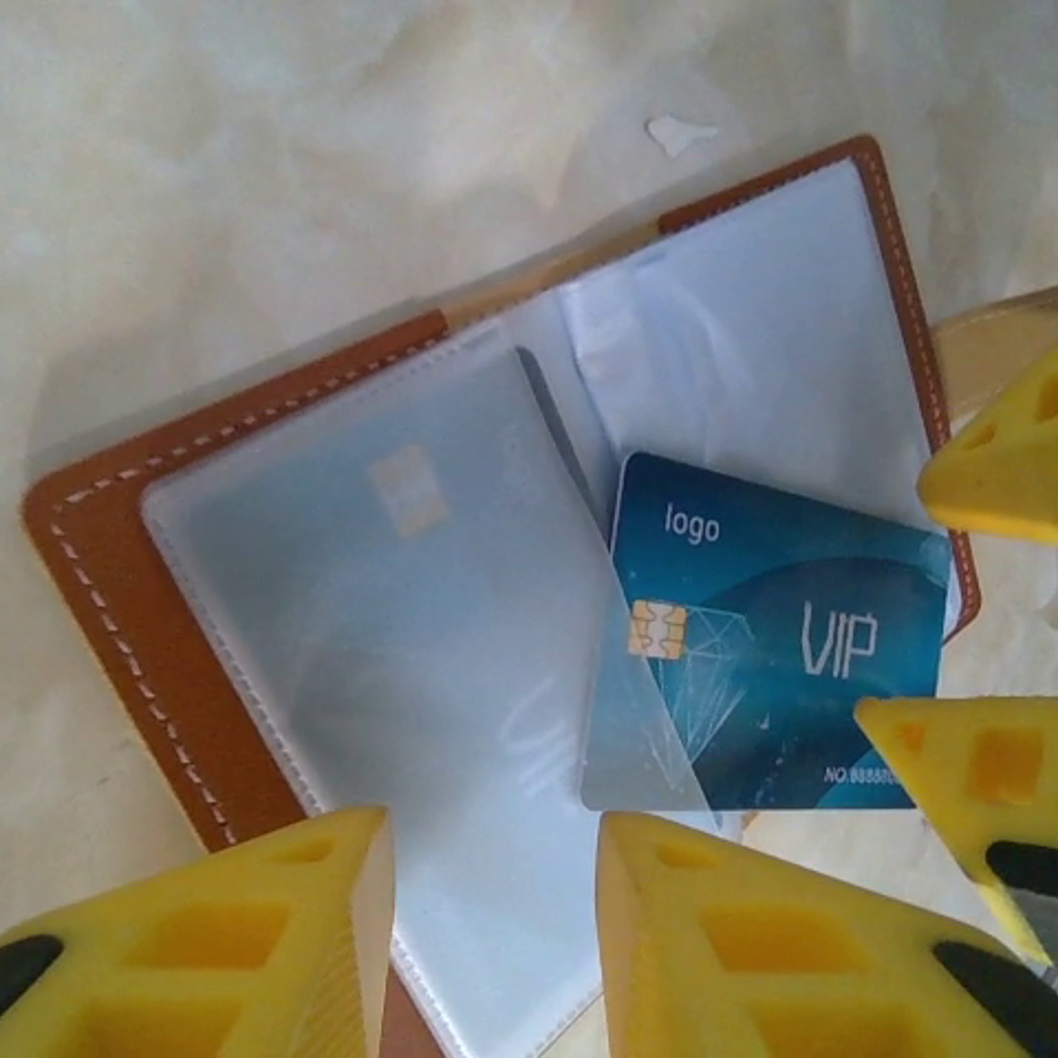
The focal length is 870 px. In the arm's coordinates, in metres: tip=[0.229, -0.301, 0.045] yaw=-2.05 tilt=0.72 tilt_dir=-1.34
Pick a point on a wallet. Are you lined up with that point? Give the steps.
Wallet: at (338, 583)
Spot straight below the gripper: (394, 796)
Error right in the picture ≈ -0.008 m
Error up in the picture ≈ 0.028 m
Picture right, in the arm's axes = (cos(yaw), sin(yaw)) = (cos(-2.05), sin(-2.05)) = (-0.461, -0.887)
Picture up, in the arm's axes = (-sin(yaw), cos(yaw)) = (0.887, -0.461)
Move = error right × picture right + error up × picture up = -0.008 × (-0.461, -0.887) + 0.028 × (0.887, -0.461) = (0.029, -0.006) m
Goal = tip + move = (0.229, -0.301) + (0.029, -0.006) = (0.258, -0.307) m
Length of the move = √(0.029² + (-0.006)²) = 0.030 m
Lined up (within 0.02 m)? 0.030 ≥ 0.02, so no
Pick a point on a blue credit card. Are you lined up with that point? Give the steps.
Blue credit card: at (783, 607)
Spot straight below the gripper: (394, 796)
Error right in the picture ≈ 0.072 m
Error up in the picture ≈ 0.023 m
Picture right, in the arm's axes = (cos(yaw), sin(yaw)) = (cos(-2.05), sin(-2.05)) = (-0.461, -0.887)
Picture up, in the arm's axes = (-sin(yaw), cos(yaw)) = (0.887, -0.461)
Move = error right × picture right + error up × picture up = 0.072 × (-0.461, -0.887) + 0.023 × (0.887, -0.461) = (-0.013, -0.074) m
Goal = tip + move = (0.229, -0.301) + (-0.013, -0.074) = (0.216, -0.375) m
Length of the move = √((-0.013)² + (-0.074)²) = 0.075 m
Lined up (within 0.02 m)? 0.075 ≥ 0.02, so no
